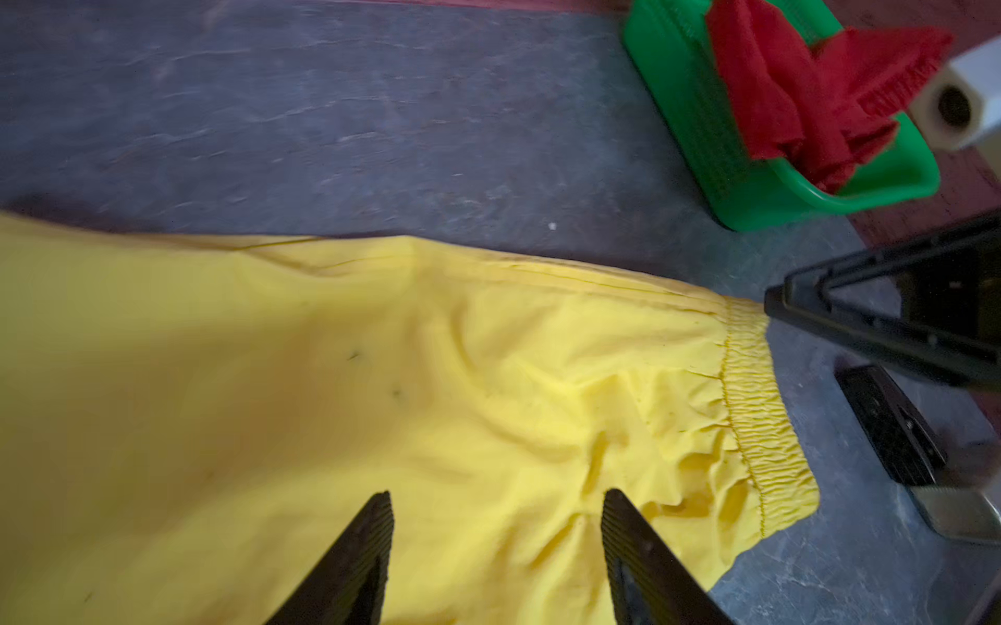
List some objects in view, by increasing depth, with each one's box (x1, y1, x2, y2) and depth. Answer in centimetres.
- red cloth: [705, 0, 952, 193], 27.5 cm
- black plastic object: [835, 365, 947, 486], 32.8 cm
- green plastic basket: [624, 0, 940, 231], 39.4 cm

